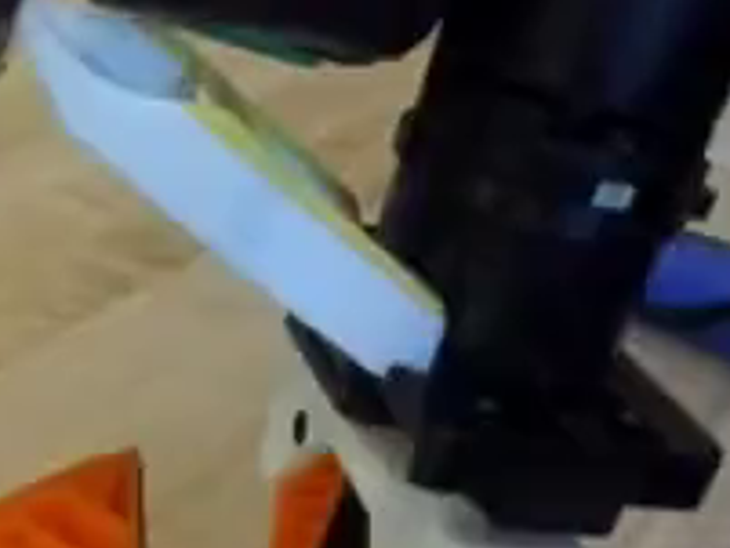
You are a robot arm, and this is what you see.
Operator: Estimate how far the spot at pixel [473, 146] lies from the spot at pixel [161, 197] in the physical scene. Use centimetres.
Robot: Approximately 6.4 centimetres.
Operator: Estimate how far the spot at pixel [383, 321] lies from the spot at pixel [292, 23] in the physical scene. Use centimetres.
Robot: Approximately 5.8 centimetres.
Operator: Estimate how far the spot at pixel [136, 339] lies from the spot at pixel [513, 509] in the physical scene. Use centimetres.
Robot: Approximately 29.7 centimetres.
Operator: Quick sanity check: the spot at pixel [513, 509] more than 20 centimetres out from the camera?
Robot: Yes.
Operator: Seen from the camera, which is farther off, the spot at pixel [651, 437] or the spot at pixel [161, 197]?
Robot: The spot at pixel [651, 437].
